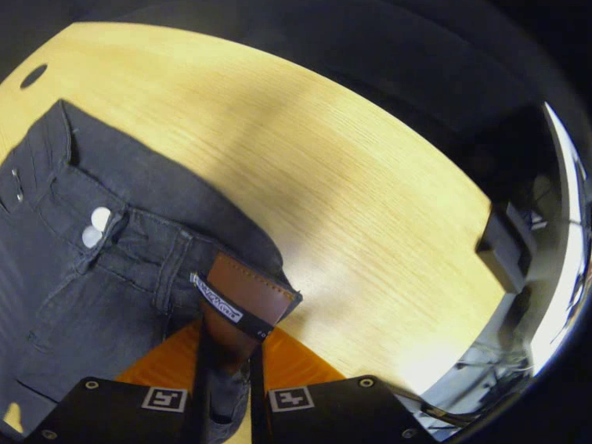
What's the as-the-crow-flies distance from the point at (x=300, y=319) to the table at (x=318, y=165), in inches?
Measured in 3D, the distance from the point at (x=300, y=319) to the table at (x=318, y=165) is 4.3 inches.
Taking the point at (x=258, y=298) as the closer one, how much farther is the point at (x=408, y=306), in inches?
The point at (x=408, y=306) sits deeper in the scene than the point at (x=258, y=298), by 2.1 inches.
what depth is the point at (x=44, y=229) at
[inches]
The range from the camera to the point at (x=44, y=229) is 4.6 inches.
Need depth of the table at (x=318, y=165) from the camera. [inches]
In this image, the depth of the table at (x=318, y=165) is roughly 6.3 inches.
Tell me the distance between the camera and the point at (x=138, y=315). [inches]
The distance from the camera to the point at (x=138, y=315) is 4.8 inches.
